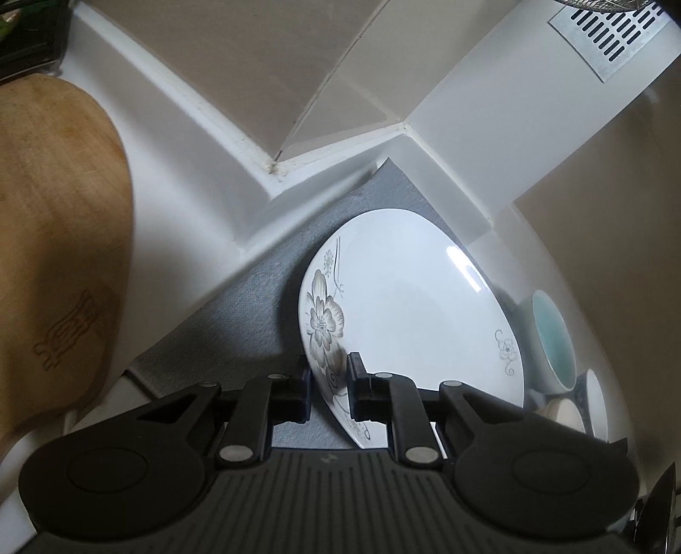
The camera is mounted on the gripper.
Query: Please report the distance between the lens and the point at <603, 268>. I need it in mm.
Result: 403 millimeters
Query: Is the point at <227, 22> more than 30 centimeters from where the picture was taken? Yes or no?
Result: No
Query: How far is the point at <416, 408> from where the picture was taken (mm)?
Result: 82 millimeters
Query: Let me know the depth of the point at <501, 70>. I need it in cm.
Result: 24.0 centimeters
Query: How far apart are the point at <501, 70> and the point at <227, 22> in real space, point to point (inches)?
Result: 10.7 inches
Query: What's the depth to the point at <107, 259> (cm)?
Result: 12.9 centimeters
